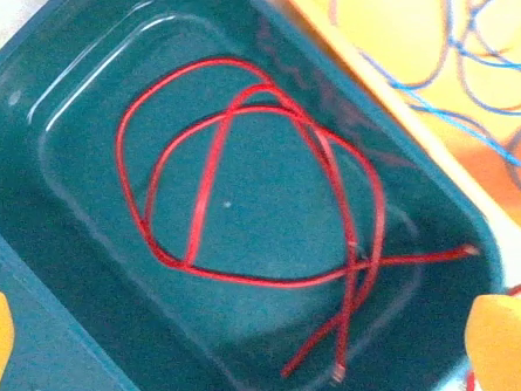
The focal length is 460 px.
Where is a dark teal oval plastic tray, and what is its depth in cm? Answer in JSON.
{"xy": [203, 344], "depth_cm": 25.9}
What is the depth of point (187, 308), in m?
0.26
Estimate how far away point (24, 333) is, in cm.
27.2
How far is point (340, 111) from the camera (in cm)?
22.2
